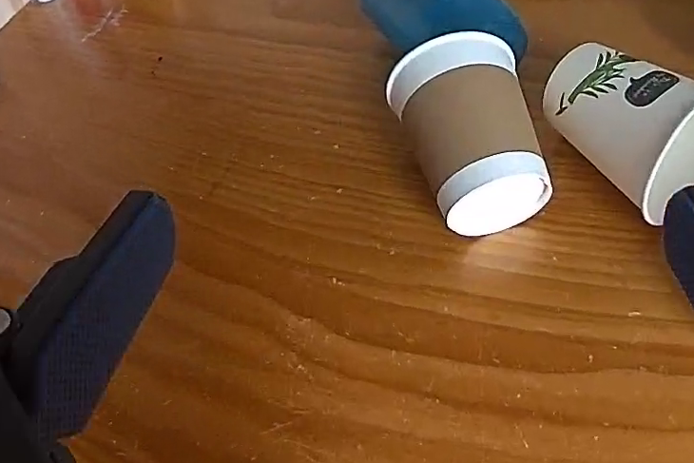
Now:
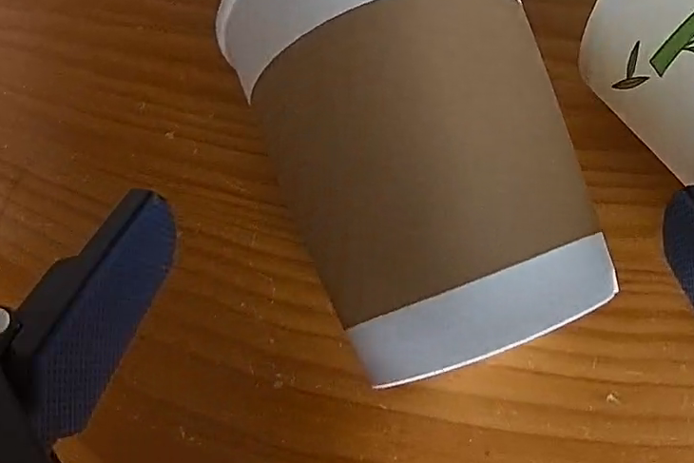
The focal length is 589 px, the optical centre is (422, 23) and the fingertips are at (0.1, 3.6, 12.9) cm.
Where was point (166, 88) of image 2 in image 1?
[332, 125]
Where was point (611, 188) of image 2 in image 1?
[564, 171]
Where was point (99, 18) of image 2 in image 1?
[281, 88]
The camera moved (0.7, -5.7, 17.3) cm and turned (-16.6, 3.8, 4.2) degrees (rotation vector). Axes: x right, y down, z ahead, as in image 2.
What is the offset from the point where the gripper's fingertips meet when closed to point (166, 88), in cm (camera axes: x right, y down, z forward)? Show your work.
Match in image 1: (332, 125)
Lens distortion: too large to triangulate
Depth ≈ 17.9 cm
Right of the camera ≈ -8.3 cm
Down from the camera ≈ 2.1 cm
Offset = (right, down, depth) − fingertips = (-8.3, 2.1, 17.9) − (0.1, 3.6, 12.9) = (-8.4, -1.5, 5.0) cm
Would the fingertips close on that exact spot? no
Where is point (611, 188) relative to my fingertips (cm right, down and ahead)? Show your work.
Match in image 1: (564, 171)
Lens distortion: large, but it has little effect on this depth
Corrected for the turn = (564, 171) rotated by (16.6, -3.8, -4.2) degrees = (524, -12)
Parallax in y = -12 − 188 = -200 px
Pixels from centre = -12 − 23 = -35 px
Depth = (focal length × move down − pixels from centre × move ahead) ÷ parallax = (589 × (-5.7) − (-35) × 17.3) ÷ (-200) = (-3357.3 − (-605.5)) ÷ (-200) = -2751.8 ÷ (-200) = 13.8 cm
Right of the camera ≈ 4.7 cm
Down from the camera ≈ 4.1 cm
Offset = (right, down, depth) − fingertips = (4.7, 4.1, 13.8) − (0.1, 3.6, 12.9) = (4.6, 0.5, 0.9) cm
Would the fingertips close on that exact spot? maybe
